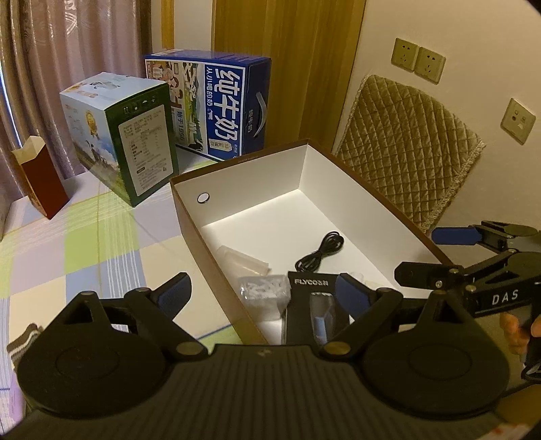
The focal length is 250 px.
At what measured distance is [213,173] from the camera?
34.9 cm

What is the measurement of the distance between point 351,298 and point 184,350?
0.291 feet

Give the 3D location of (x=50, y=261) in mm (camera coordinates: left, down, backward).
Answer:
(380, 80, -321)

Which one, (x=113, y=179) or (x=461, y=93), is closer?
(x=113, y=179)

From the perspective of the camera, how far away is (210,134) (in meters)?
0.498

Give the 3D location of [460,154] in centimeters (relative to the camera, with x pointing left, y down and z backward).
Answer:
(-49.0, -15.5, -48.4)

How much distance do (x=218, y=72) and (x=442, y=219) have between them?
747 millimetres

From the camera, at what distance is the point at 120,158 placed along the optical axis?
0.351m

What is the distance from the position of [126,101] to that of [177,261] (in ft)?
0.843

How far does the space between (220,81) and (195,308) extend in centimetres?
37.6

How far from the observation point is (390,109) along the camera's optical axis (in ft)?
2.071

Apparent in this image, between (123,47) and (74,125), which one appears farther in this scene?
(123,47)

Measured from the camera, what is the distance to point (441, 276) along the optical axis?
0.455 ft

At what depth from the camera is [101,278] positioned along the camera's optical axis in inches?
12.71

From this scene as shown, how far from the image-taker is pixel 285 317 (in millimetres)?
281

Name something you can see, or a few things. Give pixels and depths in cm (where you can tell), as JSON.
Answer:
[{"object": "open white box", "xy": [379, 217], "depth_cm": 34.7}, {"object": "cartons", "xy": [132, 142], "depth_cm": 35.7}, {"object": "clear plastic cup", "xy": [243, 262]}, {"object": "crinkly clear bag", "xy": [264, 291]}]

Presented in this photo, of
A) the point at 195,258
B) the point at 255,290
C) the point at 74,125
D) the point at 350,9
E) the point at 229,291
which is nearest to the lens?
the point at 229,291

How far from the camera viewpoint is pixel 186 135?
1.747 ft
